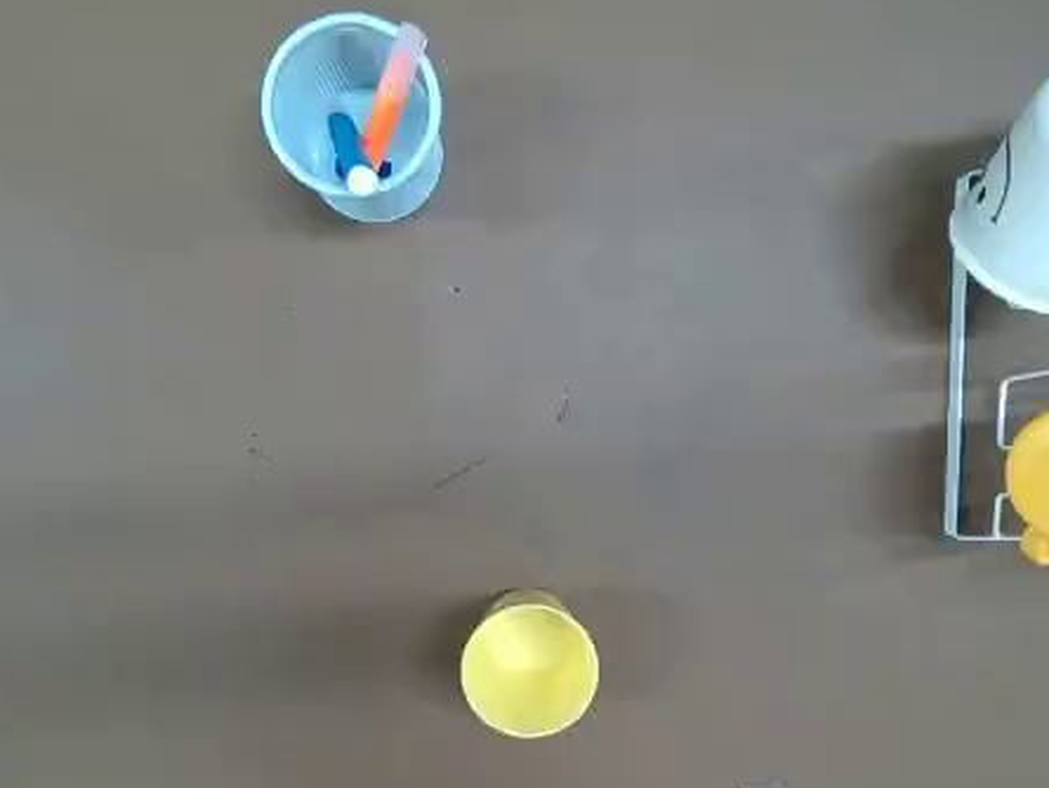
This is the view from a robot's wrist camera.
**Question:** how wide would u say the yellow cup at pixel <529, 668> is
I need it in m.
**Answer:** 0.077 meters

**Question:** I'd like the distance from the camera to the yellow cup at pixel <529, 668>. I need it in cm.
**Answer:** 53.3 centimeters

